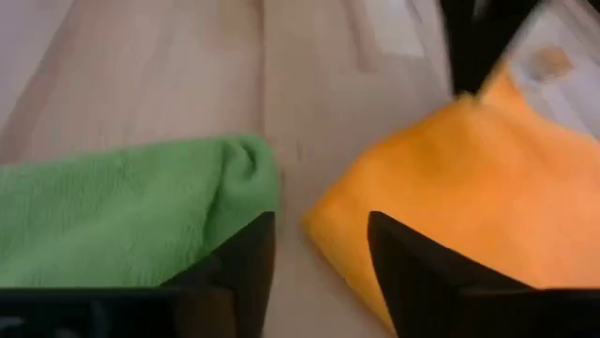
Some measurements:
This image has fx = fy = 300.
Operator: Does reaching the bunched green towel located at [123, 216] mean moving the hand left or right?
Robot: My answer: left.
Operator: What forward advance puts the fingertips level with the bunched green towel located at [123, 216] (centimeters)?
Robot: I'd say 1 cm.
